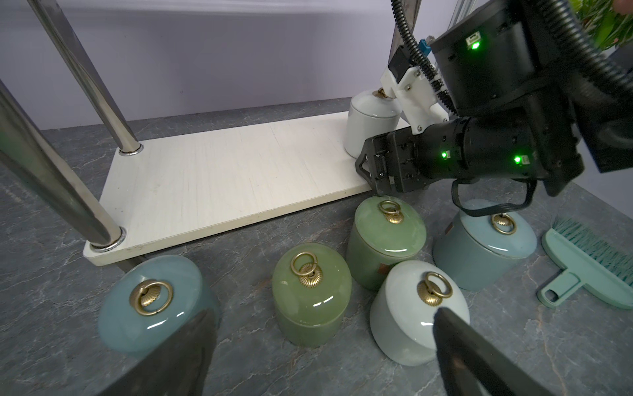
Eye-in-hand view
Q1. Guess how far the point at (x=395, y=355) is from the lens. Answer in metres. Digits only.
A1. 0.219

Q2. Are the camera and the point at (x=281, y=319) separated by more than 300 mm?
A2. no

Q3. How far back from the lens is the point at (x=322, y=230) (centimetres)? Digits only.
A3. 34.1

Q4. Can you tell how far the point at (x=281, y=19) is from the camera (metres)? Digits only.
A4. 0.518

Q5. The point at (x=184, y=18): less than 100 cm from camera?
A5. yes

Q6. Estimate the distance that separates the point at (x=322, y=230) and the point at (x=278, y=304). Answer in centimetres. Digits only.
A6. 15.7

